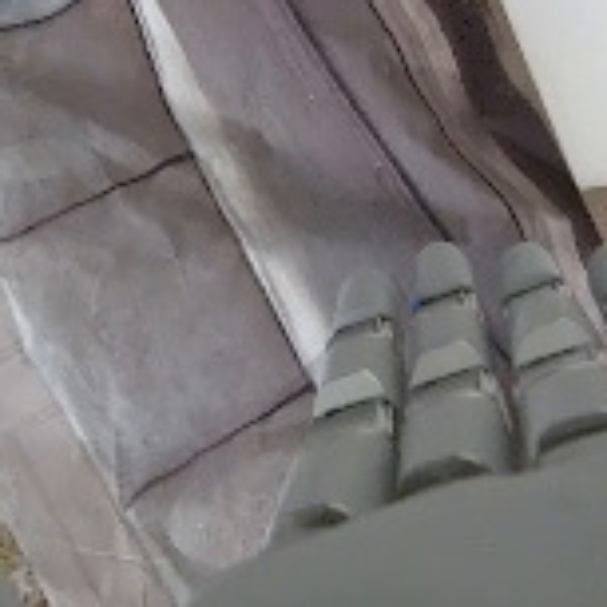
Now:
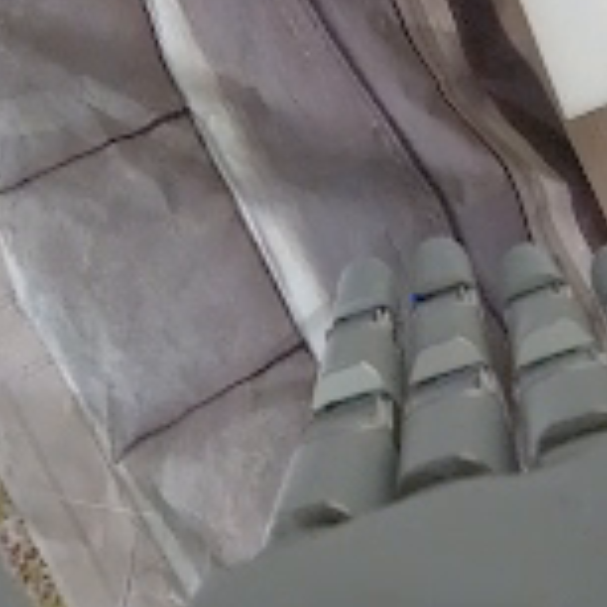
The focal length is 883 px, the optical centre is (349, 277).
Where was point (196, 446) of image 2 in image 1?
[204, 491]
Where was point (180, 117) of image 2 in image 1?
[184, 160]
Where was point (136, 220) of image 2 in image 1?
[143, 265]
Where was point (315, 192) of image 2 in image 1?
[321, 235]
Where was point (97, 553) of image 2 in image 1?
[107, 602]
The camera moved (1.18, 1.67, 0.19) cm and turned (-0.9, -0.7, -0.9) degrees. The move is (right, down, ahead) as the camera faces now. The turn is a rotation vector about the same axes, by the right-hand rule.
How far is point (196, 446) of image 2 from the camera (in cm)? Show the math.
Match in image 1: (204, 491)
Lens distortion: small, but non-square pixels can throw off triangulation
Estimated depth ~ 59.3 cm
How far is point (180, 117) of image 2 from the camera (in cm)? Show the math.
Match in image 1: (184, 160)
Lens distortion: small, but non-square pixels can throw off triangulation
Estimated depth ~ 62.1 cm
